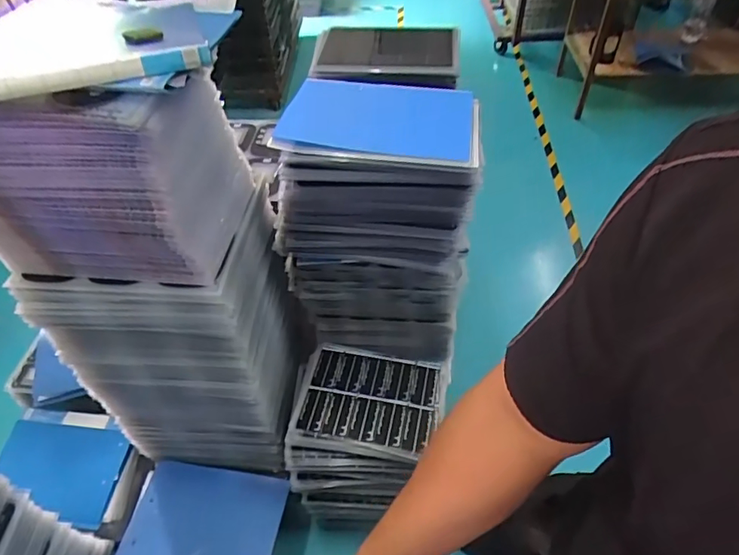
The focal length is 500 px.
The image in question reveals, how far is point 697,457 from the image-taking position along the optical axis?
0.753ft

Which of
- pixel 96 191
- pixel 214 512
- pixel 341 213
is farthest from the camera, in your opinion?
pixel 214 512

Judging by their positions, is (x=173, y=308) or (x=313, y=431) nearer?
(x=173, y=308)

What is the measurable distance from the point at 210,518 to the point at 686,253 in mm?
1099

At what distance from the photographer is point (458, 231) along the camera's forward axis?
839mm

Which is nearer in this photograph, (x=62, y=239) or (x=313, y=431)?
(x=62, y=239)

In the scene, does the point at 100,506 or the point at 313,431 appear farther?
the point at 100,506

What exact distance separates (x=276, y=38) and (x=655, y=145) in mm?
1927

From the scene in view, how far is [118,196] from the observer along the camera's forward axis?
593mm

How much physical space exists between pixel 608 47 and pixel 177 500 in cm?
243.7

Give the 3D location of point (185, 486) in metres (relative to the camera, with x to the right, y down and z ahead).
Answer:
(-0.405, 0.458, 1.110)

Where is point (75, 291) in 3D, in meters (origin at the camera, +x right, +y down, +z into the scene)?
(-0.419, 0.020, 0.719)

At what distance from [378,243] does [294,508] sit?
0.75 meters

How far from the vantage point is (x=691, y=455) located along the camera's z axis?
0.762ft

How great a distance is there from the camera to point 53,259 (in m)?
0.70

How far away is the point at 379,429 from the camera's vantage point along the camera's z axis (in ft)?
3.07

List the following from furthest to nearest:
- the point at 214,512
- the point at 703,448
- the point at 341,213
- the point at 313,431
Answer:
the point at 214,512, the point at 313,431, the point at 341,213, the point at 703,448

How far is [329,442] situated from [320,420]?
0.04 metres

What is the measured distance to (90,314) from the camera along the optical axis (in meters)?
0.74

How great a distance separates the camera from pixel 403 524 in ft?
1.50

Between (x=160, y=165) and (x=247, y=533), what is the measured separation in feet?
2.67

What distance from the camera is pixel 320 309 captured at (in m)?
1.03

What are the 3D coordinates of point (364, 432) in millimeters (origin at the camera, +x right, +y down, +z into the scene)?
(-9, 287, 935)
